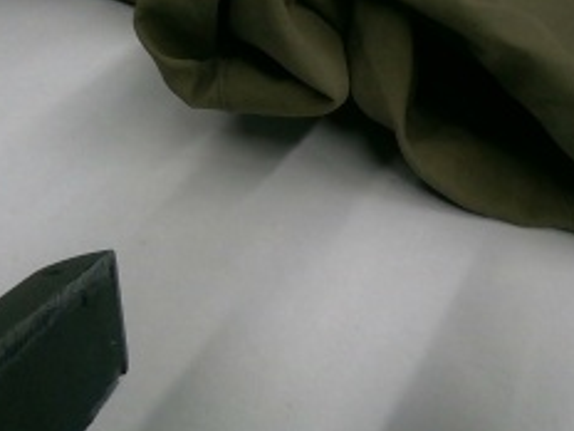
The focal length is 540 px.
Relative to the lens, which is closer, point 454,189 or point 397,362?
point 397,362

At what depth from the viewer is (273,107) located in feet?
0.467

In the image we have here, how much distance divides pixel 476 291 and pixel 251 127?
8.3cm

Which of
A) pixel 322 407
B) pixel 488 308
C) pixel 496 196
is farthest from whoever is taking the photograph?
pixel 496 196

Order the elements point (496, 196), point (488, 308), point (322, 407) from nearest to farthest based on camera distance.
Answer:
point (322, 407) → point (488, 308) → point (496, 196)

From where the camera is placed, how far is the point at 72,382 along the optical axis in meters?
0.074

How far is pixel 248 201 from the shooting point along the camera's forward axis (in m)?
0.152

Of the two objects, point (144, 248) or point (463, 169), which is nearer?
point (144, 248)

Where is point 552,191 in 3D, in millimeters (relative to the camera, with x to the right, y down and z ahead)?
(86, -8, 168)

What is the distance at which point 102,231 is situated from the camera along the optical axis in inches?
5.53

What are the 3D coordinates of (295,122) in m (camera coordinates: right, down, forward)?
(0.003, -0.029, 0.173)

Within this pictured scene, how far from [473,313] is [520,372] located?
0.019 metres

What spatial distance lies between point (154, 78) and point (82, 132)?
30 mm

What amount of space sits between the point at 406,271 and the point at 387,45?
0.063 meters

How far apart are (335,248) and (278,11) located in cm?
6.2

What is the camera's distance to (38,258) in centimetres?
13.4

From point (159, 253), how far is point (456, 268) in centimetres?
8.1

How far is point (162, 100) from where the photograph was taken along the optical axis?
0.169m

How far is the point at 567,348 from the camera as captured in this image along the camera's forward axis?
5.46 inches

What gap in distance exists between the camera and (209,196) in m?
0.151

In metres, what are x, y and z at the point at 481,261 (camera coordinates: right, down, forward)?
(0.056, 0.013, 0.151)

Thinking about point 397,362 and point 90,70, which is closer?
point 397,362

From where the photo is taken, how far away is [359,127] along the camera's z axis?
17.5cm
